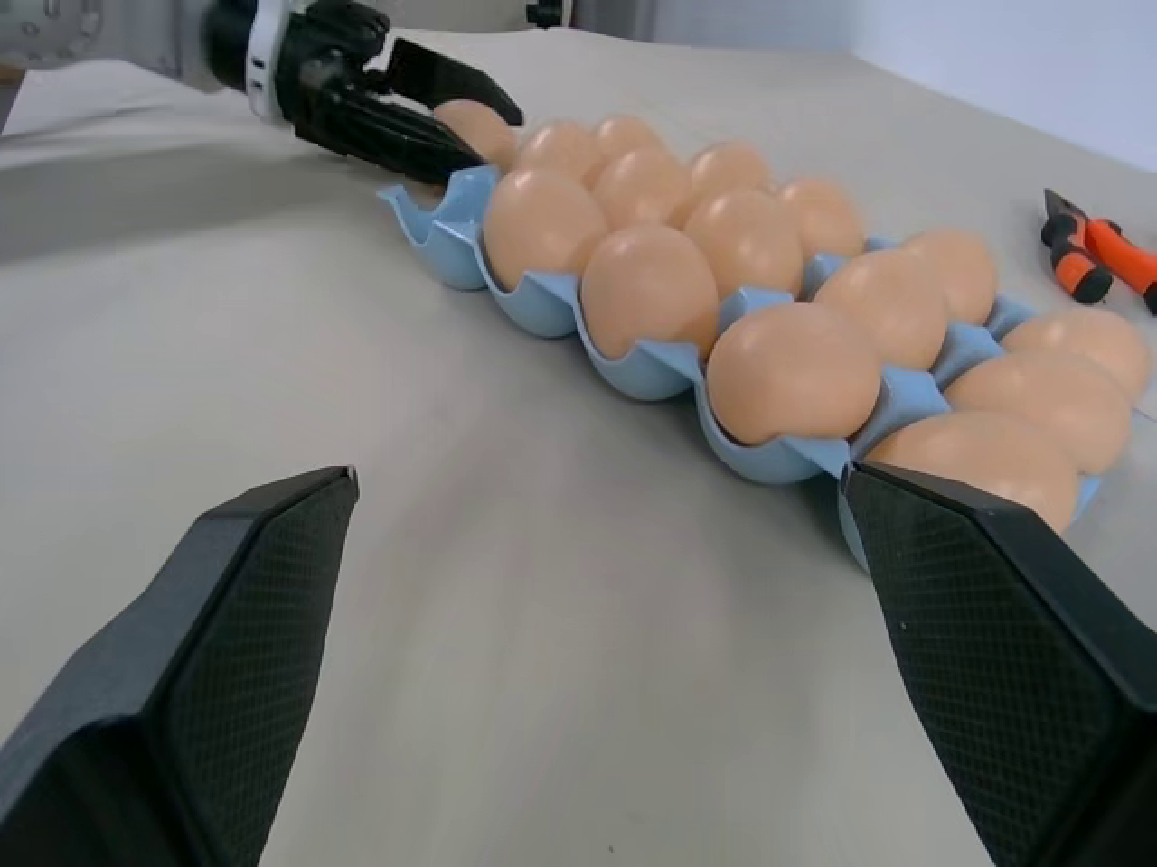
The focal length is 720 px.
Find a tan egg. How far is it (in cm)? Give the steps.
Position in the image: (792, 371)
Edge pixels: (707, 380), (881, 364)
Size in pixels = √((881 − 707)² + (380 − 364)²) = 175 px
True size ≈ 4.6 cm
Depth = focal length × true size / size in pixels = 720 × 4.6 / 175 = 18.9 cm
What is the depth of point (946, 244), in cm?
25.2
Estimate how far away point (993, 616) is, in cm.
7.0
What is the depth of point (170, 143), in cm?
35.5
